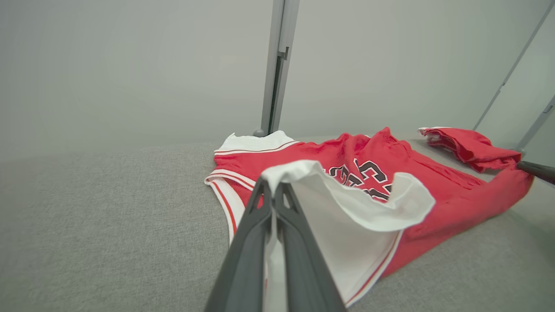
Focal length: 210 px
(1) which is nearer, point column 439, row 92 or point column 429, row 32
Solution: Point column 429, row 32, I think.
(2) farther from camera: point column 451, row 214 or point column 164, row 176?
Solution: Point column 164, row 176, it's more distant.
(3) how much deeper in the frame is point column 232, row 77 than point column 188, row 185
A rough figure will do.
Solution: It's 34 cm farther away.
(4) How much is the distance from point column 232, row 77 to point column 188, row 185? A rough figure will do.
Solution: Looks like 44 cm.
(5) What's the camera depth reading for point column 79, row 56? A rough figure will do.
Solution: I'd say 46 cm.
